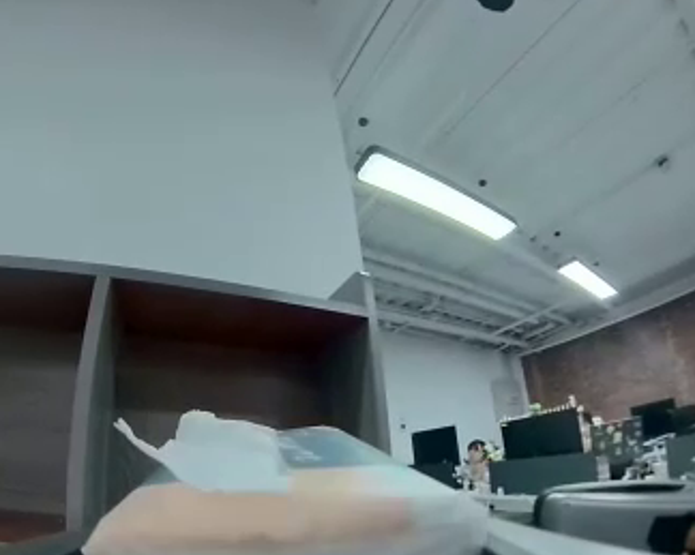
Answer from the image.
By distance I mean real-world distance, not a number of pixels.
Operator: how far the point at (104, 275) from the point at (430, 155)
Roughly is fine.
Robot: 2263 millimeters.
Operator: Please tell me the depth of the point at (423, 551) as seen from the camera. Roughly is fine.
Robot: 68 millimeters.
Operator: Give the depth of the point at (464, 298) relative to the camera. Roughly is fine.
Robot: 3655 millimeters.
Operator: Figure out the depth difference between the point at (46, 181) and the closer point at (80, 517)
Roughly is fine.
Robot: 234 millimeters.
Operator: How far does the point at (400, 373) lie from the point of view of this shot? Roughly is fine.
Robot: 3770 millimeters.
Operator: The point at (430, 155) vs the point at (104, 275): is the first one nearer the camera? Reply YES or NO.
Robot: NO.
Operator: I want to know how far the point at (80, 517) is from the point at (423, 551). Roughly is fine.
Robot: 210 millimeters.
